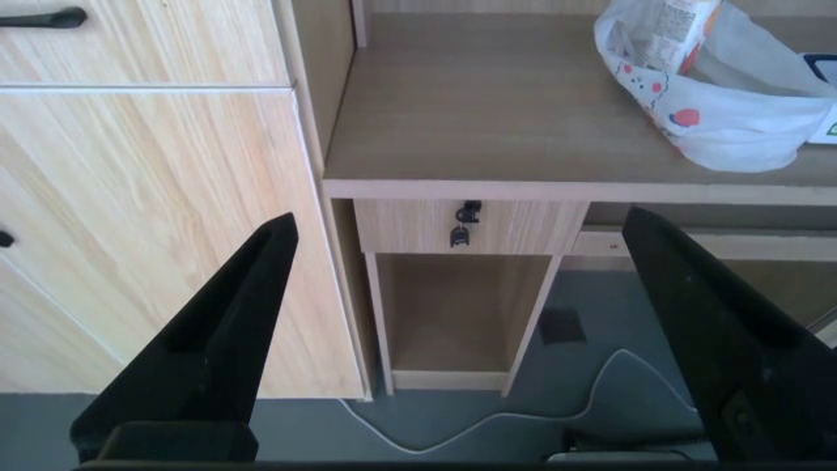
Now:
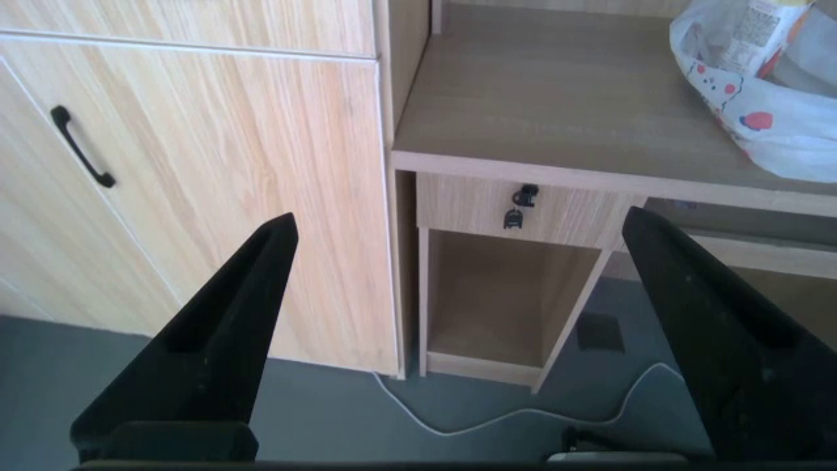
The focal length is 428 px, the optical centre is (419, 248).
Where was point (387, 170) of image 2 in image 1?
[322, 200]
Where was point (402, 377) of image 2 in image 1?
[369, 399]
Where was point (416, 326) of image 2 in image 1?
[377, 345]
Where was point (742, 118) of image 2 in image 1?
[671, 115]
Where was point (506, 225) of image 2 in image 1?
[453, 243]
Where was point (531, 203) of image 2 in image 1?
[476, 219]
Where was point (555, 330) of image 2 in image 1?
[516, 334]
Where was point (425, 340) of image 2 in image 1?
[388, 360]
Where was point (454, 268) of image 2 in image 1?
[411, 280]
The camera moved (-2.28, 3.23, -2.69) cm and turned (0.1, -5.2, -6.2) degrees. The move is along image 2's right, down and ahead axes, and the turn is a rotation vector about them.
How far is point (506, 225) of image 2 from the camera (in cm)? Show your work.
Match in image 1: (453, 243)
Lens distortion: small
Without the rotation = (453, 243) rotated by (-0.1, 5.2, 6.2) degrees = (493, 250)
Disparity in y = 250 - 225 = 25 px
Pixels from centre = 250 - 248 = 2 px
Depth = (focal length * move down - pixels from centre * move ahead) / disparity = (428 * 3.23 - 2 * (-2.69)) / 25 = (1382.44 - (-5.38)) / 25 = 1387.82 / 25 = 55.5 cm
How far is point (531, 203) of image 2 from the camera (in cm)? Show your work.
Match in image 1: (476, 219)
Lens distortion: small
Without the rotation = (476, 219) rotated by (-0.1, 5.2, 6.2) degrees = (519, 228)
Disparity in y = 228 - 203 = 25 px
Pixels from centre = 228 - 248 = -20 px
Depth = (focal length * move down - pixels from centre * move ahead) / disparity = (428 * 3.23 - (-20) * (-2.69)) / 25 = (1382.44 - 53.8) / 25 = 1328.64 / 25 = 53.1 cm
